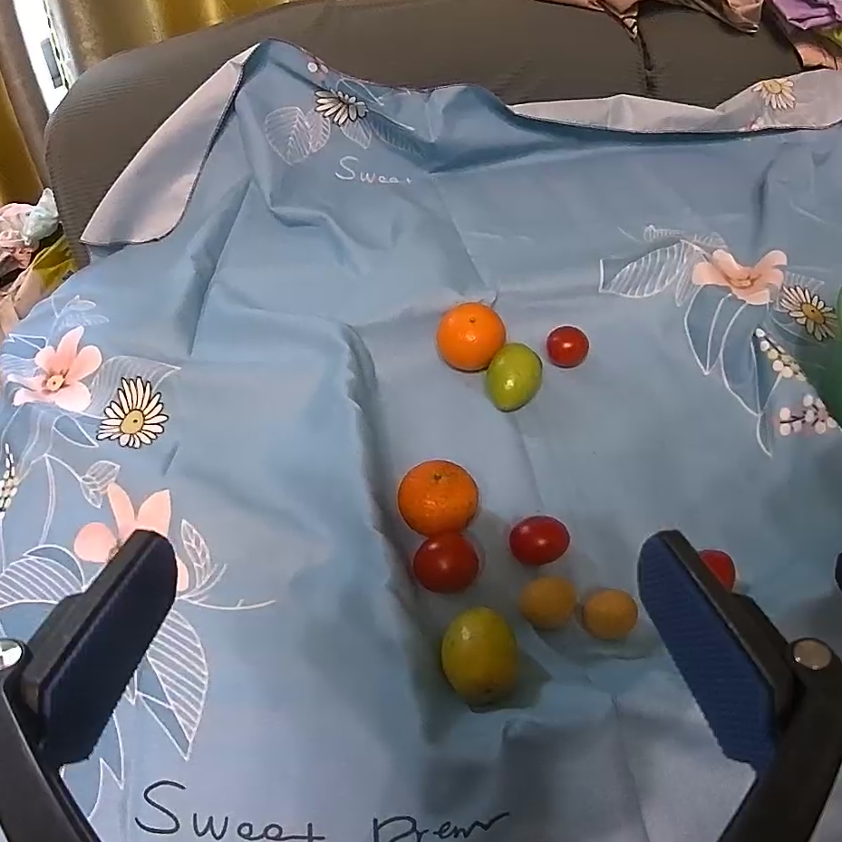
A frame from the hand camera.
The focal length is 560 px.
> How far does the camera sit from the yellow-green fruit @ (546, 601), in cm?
23.9 cm
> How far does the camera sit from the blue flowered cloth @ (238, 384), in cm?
36.8 cm
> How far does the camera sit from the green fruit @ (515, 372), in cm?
33.7 cm
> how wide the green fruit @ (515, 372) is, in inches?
1.6 in
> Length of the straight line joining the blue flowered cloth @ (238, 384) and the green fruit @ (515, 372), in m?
0.184 m
